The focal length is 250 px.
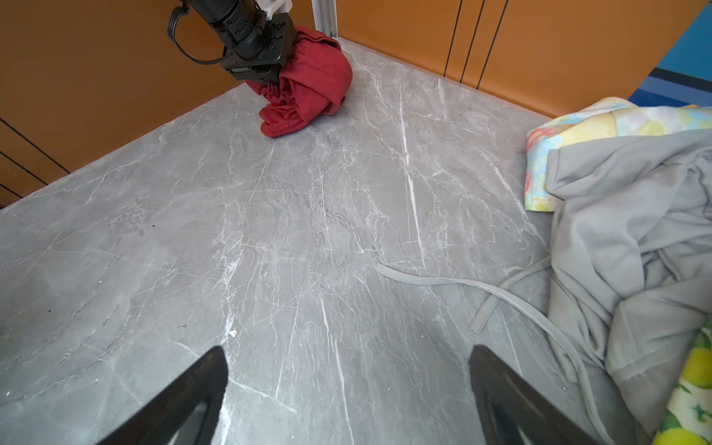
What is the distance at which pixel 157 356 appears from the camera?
0.239 metres

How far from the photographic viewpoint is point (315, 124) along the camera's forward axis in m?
0.423

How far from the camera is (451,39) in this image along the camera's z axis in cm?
46.6

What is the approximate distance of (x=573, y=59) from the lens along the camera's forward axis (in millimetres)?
363

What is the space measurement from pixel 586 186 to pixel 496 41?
299mm

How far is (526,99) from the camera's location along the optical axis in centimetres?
43.6

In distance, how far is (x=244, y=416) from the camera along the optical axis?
208 mm

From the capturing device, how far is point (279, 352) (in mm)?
234

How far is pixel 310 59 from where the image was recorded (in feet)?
1.162

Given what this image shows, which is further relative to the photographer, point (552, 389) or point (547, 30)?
point (547, 30)

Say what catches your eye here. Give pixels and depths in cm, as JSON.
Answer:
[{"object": "grey drawstring", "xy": [443, 283], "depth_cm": 25.6}, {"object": "grey garment", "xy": [635, 231], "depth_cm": 20.5}, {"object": "pastel cloth", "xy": [577, 127], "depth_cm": 26.3}]

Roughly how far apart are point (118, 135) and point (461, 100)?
637 millimetres

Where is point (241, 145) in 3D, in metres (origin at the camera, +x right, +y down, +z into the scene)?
(-0.174, -0.106, 0.406)

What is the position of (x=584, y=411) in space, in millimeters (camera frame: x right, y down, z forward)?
(185, 143, 194)

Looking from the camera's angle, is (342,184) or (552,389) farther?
(342,184)

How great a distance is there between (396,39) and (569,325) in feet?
1.855

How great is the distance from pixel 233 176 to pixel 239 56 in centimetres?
15.1

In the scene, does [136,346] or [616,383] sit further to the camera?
[136,346]
